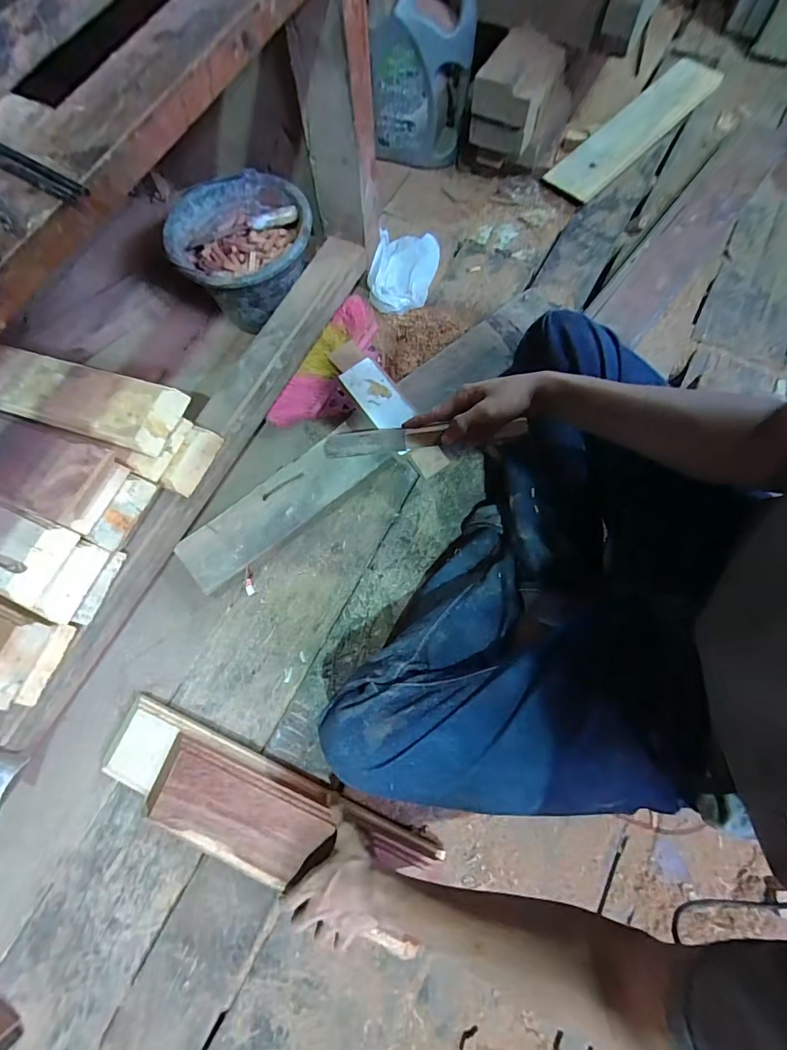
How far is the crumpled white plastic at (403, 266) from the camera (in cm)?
87.3
